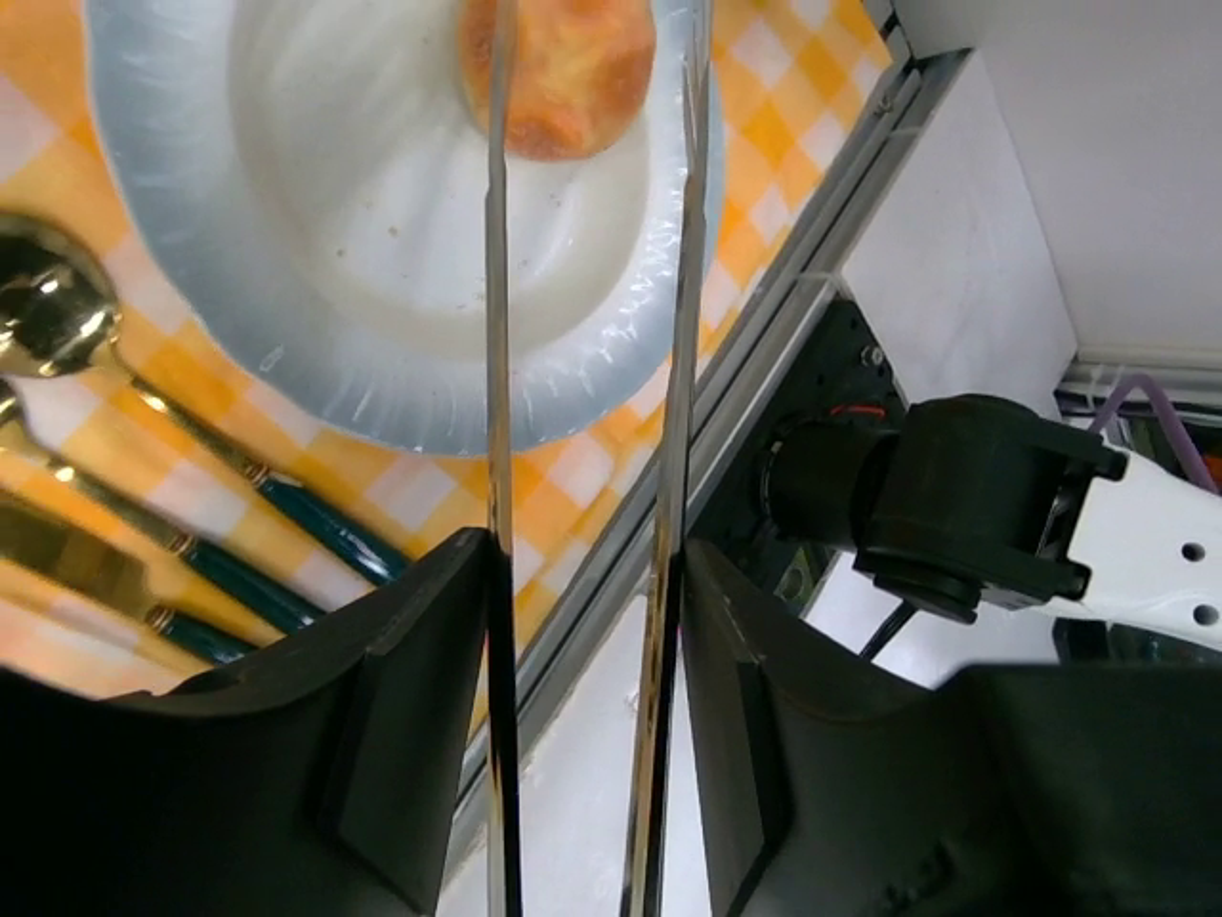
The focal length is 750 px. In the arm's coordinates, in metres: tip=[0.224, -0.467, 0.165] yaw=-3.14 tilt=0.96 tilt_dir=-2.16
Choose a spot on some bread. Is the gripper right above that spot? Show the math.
Bread: at (579, 86)
Spot straight below the gripper: (346, 470)
Error right in the image ≈ 0.062 m
Error up in the image ≈ 0.124 m
Image right, in the arm's axes = (cos(yaw), sin(yaw)) = (cos(-3.14), sin(-3.14)) = (-1.000, -0.002)
Image up, in the arm's axes = (-sin(yaw), cos(yaw)) = (0.002, -1.000)
Move = error right · image right + error up · image up = 0.062 · (-1.000, -0.002) + 0.124 · (0.002, -1.000) = (-0.062, -0.124) m
Goal = tip + move = (0.224, -0.467) + (-0.062, -0.124) = (0.162, -0.591) m
Length of the move = √((-0.062)² + (-0.124)²) = 0.139 m
Lined up (within 0.02 m)? 0.139 ≥ 0.02, so no
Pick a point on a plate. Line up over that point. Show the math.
Plate: at (294, 144)
Spot straight below the gripper: (346, 470)
Error right in the image ≈ -0.016 m
Error up in the image ≈ 0.102 m
Image right, in the arm's axes = (cos(yaw), sin(yaw)) = (cos(-3.14), sin(-3.14)) = (-1.000, -0.002)
Image up, in the arm's axes = (-sin(yaw), cos(yaw)) = (0.002, -1.000)
Move = error right · image right + error up · image up = -0.016 · (-1.000, -0.002) + 0.102 · (0.002, -1.000) = (0.016, -0.102) m
Goal = tip + move = (0.224, -0.467) + (0.016, -0.102) = (0.240, -0.569) m
Length of the move = √(0.016² + (-0.102)²) = 0.103 m
Lined up already (within 0.02 m)? 0.103 ≥ 0.02, so no
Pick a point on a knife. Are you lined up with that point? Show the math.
Knife: at (41, 543)
Spot straight below the gripper: (346, 470)
Error right in the image ≈ -0.085 m
Error up in the image ≈ -0.014 m
Image right, in the arm's axes = (cos(yaw), sin(yaw)) = (cos(-3.14), sin(-3.14)) = (-1.000, -0.002)
Image up, in the arm's axes = (-sin(yaw), cos(yaw)) = (0.002, -1.000)
Move = error right · image right + error up · image up = -0.085 · (-1.000, -0.002) + (-0.014) · (0.002, -1.000) = (0.085, 0.014) m
Goal = tip + move = (0.224, -0.467) + (0.085, 0.014) = (0.309, -0.453) m
Length of the move = √(0.085² + 0.014²) = 0.086 m
Lined up (within 0.02 m)? 0.086 ≥ 0.02, so no
